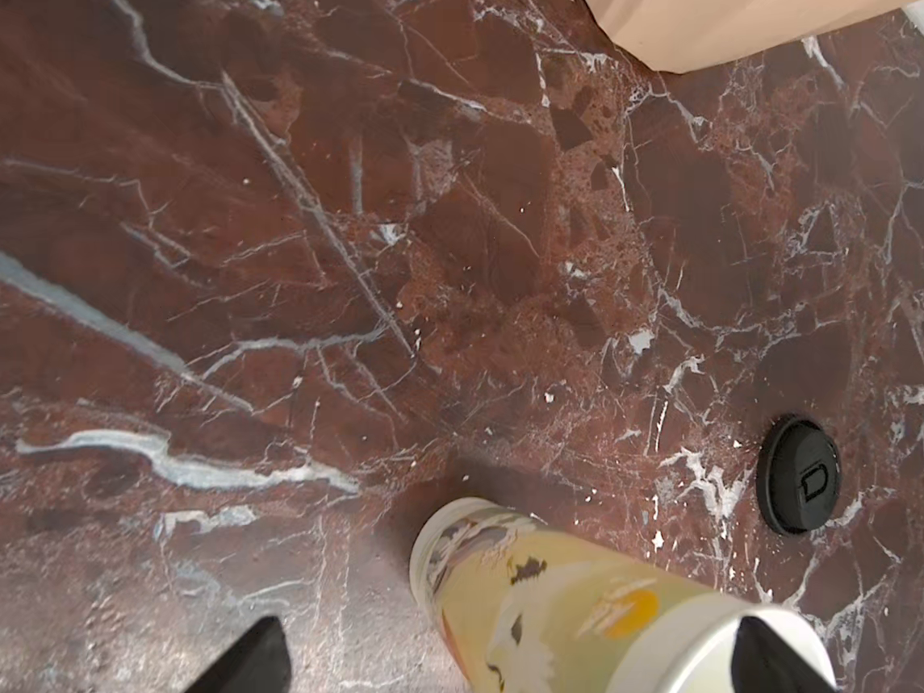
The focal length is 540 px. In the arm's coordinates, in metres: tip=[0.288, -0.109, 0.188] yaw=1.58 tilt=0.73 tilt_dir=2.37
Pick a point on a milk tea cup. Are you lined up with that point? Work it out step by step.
Milk tea cup: pixel (587, 657)
Where the gripper would land, going straight down: (301, 466)
Offset right in the picture ≈ 0.048 m
Offset up in the picture ≈ -0.031 m
Picture right, in the arm's axes = (cos(yaw), sin(yaw)) = (cos(1.58), sin(1.58)) = (-0.009, 1.000)
Picture up, in the arm's axes = (-sin(yaw), cos(yaw)) = (-1.000, -0.009)
Move = offset right * picture right + offset up * picture up = 0.048 * (-0.009, 1.000) + (-0.031) * (-1.000, -0.009) = (0.031, 0.048) m
Goal = tip + move = (0.288, -0.109) + (0.031, 0.048) = (0.319, -0.061) m
Length of the move = sqrt(0.031^2 + 0.048^2) = 0.057 m
Lined up (within 0.02 m)? 0.057 >= 0.02, so no
